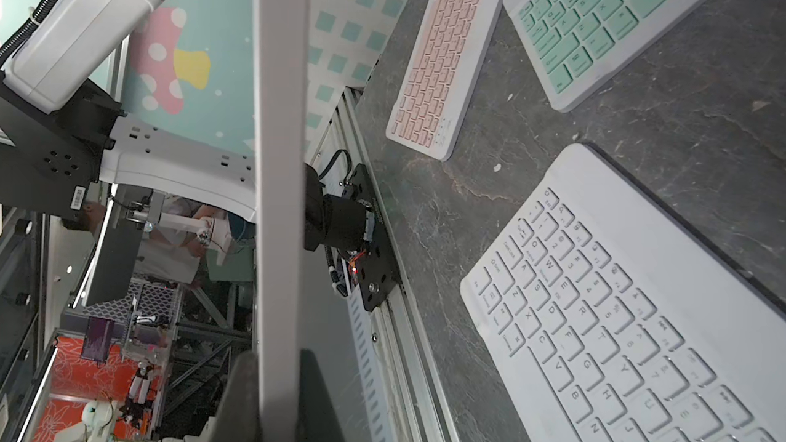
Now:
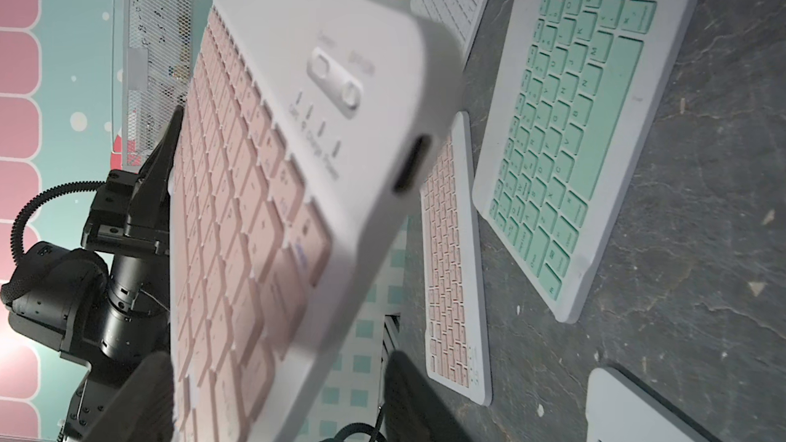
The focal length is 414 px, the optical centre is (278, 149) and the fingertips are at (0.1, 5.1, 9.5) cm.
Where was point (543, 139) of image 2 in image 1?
out of view
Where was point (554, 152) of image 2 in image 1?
out of view
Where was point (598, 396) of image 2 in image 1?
[565, 161]
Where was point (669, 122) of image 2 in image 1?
out of view
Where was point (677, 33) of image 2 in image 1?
out of view
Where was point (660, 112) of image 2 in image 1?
out of view
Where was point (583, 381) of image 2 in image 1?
[553, 151]
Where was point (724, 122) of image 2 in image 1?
out of view
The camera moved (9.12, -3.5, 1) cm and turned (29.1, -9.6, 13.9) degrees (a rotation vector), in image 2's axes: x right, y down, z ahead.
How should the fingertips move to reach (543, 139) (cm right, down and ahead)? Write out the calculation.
In image 1: out of view, so can't triangulate
Estimated depth ≈ 28.4 cm
Right of the camera = (x - centre x) × depth / focal length = (543 - 278) × 28.4 / 414 = 18.2 cm
Down from the camera = (y - centre y) × depth / focal length = (139 - 149) × 28.4 / 414 = -0.7 cm
Offset = (right, down, depth) - fingertips = (18.2, -0.7, 28.4) - (0.1, 5.1, 9.5) = (18.1, -5.8, 18.9) cm
Is that point where the fingertips would close? no
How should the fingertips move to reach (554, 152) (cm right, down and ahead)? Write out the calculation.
In image 1: out of view, so can't triangulate
Estimated depth ≈ 27.1 cm
Right of the camera = (x - centre x) × depth / focal length = (554 - 278) × 27.1 / 414 = 18.1 cm
Down from the camera = (y - centre y) × depth / focal length = (152 - 149) × 27.1 / 414 = 0.2 cm
Offset = (right, down, depth) - fingertips = (18.1, 0.2, 27.1) - (0.1, 5.1, 9.5) = (18.0, -4.9, 17.6) cm
Is that point where the fingertips would close? no
